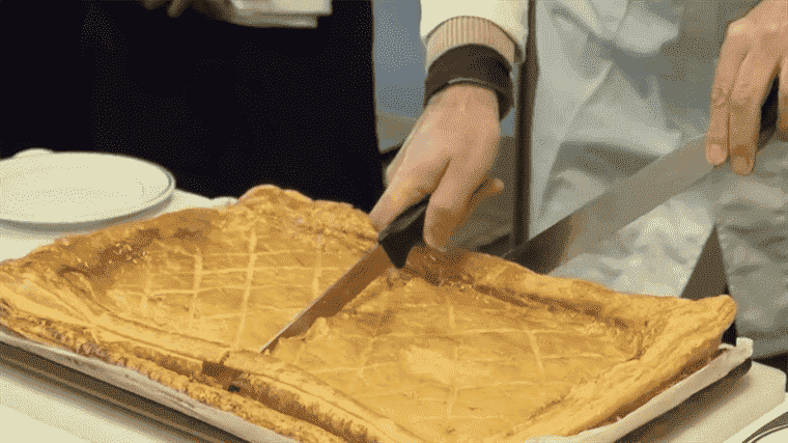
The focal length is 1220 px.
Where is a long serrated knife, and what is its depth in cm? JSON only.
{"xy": [627, 200], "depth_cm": 100.1}
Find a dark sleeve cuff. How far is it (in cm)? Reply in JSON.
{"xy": [472, 73], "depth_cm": 112.6}
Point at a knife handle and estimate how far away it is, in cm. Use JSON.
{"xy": [404, 232], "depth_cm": 104.4}
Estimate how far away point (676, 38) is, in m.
1.295
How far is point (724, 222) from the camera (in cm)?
131.9
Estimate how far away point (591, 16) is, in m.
1.347
